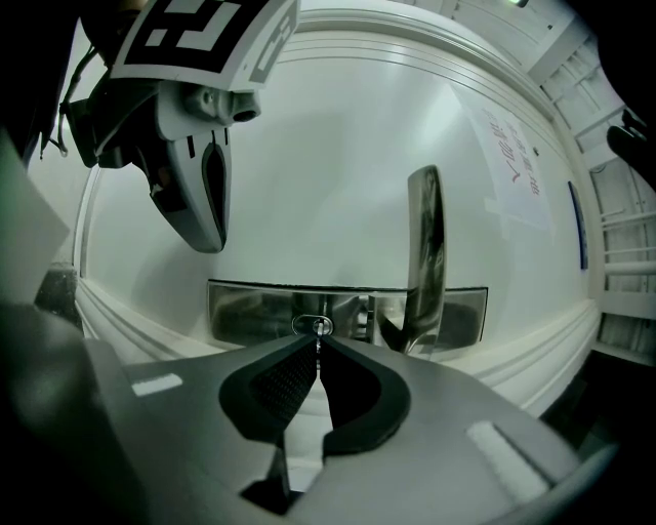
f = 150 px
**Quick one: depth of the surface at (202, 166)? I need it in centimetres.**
around 7.5 centimetres

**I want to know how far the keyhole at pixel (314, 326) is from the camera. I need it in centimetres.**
around 13.4 centimetres

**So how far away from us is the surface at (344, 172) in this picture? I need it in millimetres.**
around 154 millimetres

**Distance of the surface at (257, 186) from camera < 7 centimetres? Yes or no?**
no

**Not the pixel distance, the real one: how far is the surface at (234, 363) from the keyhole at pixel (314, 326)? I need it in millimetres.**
around 81 millimetres

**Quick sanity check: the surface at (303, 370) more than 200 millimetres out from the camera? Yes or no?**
no

